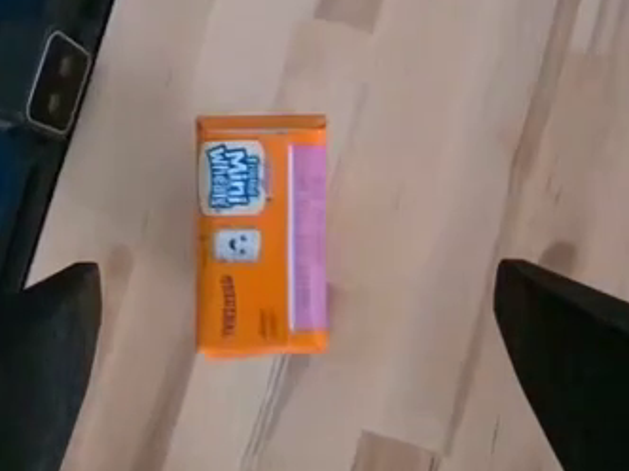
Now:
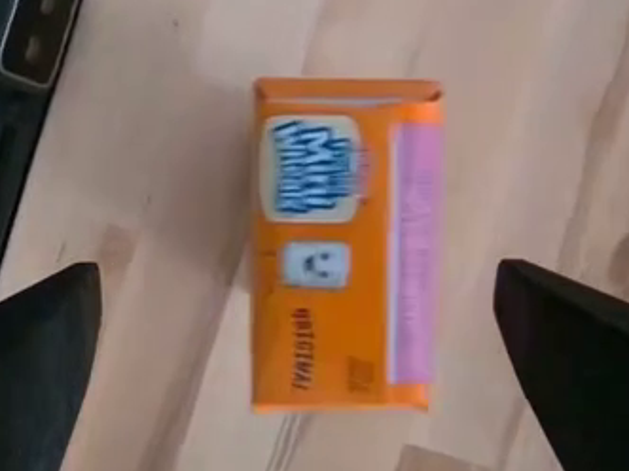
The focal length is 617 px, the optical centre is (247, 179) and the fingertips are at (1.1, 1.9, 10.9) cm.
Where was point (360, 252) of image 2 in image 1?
[267, 235]
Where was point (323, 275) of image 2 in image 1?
[241, 252]
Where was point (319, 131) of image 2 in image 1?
[238, 151]
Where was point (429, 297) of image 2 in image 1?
[320, 269]
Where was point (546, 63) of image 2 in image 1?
[471, 105]
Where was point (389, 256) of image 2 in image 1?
[288, 238]
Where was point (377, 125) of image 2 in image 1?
[278, 146]
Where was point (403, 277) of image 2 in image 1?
[298, 253]
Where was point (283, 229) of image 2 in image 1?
[214, 220]
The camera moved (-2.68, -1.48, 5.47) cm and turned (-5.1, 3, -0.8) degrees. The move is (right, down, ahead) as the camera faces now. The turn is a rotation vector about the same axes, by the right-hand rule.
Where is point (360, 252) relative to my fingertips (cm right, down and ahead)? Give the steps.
Same point in image 1: (267, 235)
Lens distortion: small
With the camera's turn undone = (267, 235) rotated by (5.1, -3, 0.8) degrees = (234, 180)
Parallax in x = 234 - 360 = -126 px
Pixels from centre = 234 - 247 = -13 px
Depth = (focal length · move right - pixels from centre · move ahead) / parallax = (617 · (-2.68) - (-13) · 5.47) / (-126) = (-1653.56 - (-71.11)) / (-126) = -1582.45 / (-126) = 12.6 cm
Right of the camera = (x - centre x) · depth / focal length = (360 - 247) · 12.6 / 617 = 2.3 cm
Down from the camera = (y - centre y) · depth / focal length = (252 - 179) · 12.6 / 617 = 1.5 cm
From the fingertips = (right, down, depth) - fingertips = (2.3, 1.5, 12.6) - (1.1, 1.9, 10.9) = (1.2, -0.4, 1.7) cm
Between the fingers? no
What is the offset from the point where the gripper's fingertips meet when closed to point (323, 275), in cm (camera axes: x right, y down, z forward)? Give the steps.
Same point in image 1: (241, 252)
Lens distortion: small
With the camera's turn undone = (241, 252) rotated by (5.1, -3, 0.8) degrees = (208, 197)
Parallax in x = 208 - 323 = -115 px
Pixels from centre = 208 - 247 = -39 px
Depth = (focal length · move right - pixels from centre · move ahead) / parallax = (617 · (-2.68) - (-39) · 5.47) / (-115) = (-1653.56 - (-213.33)) / (-115) = -1440.23 / (-115) = 12.5 cm
Right of the camera = (x - centre x) · depth / focal length = (323 - 247) · 12.5 / 617 = 1.5 cm
Down from the camera = (y - centre y) · depth / focal length = (275 - 179) · 12.5 / 617 = 1.9 cm
From the fingertips = (right, down, depth) - fingertips = (1.5, 1.9, 12.5) - (1.1, 1.9, 10.9) = (0.4, 0.0, 1.6) cm
Between the fingers? maybe
